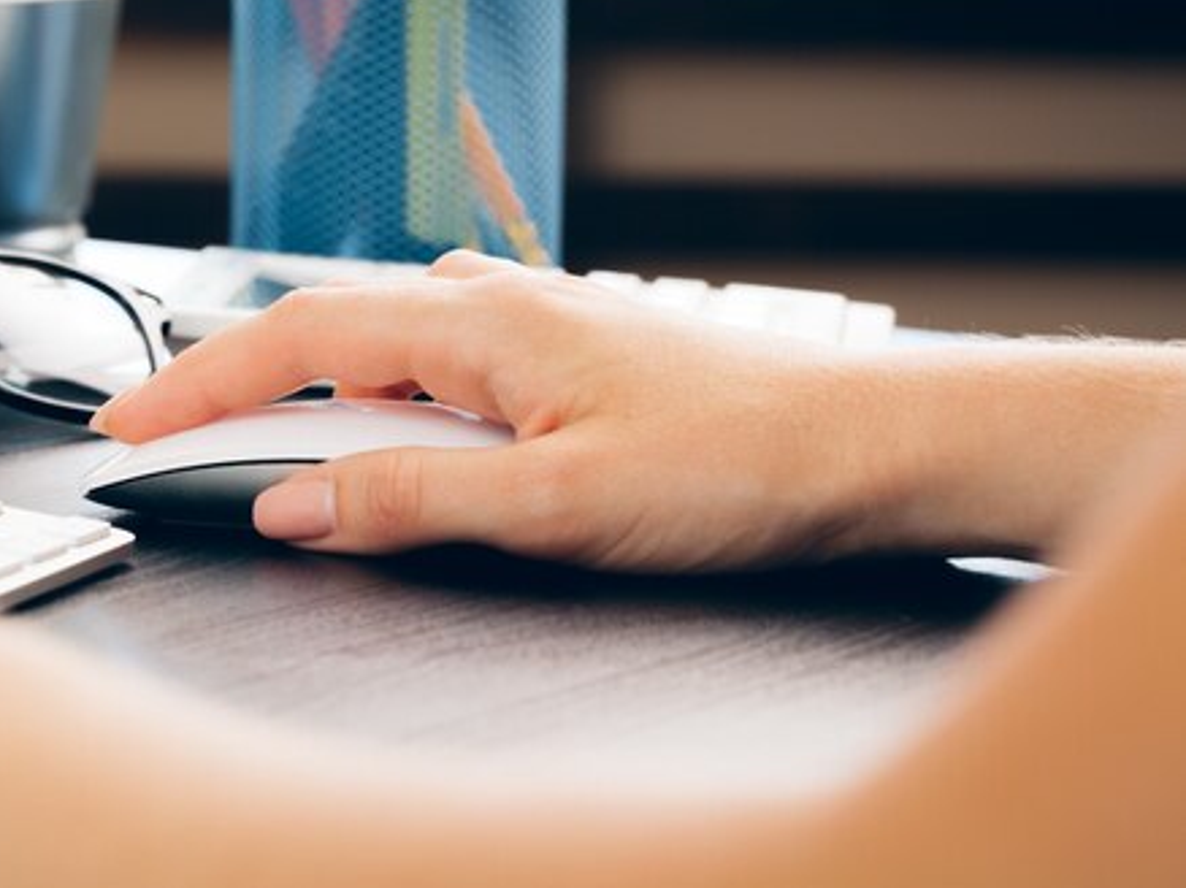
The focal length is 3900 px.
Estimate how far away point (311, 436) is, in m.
0.807
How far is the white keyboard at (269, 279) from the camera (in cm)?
95.4
